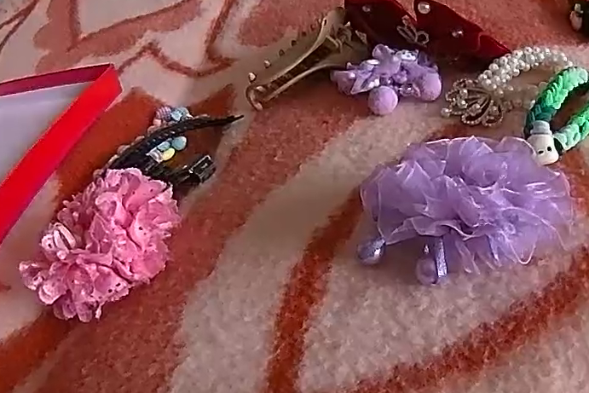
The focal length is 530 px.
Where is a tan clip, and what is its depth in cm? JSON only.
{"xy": [326, 47], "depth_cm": 34.2}
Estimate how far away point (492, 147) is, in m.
0.201
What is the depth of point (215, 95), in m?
0.395
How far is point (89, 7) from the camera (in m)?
0.507
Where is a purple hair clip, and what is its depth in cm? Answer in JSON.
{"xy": [477, 200], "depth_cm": 17.4}
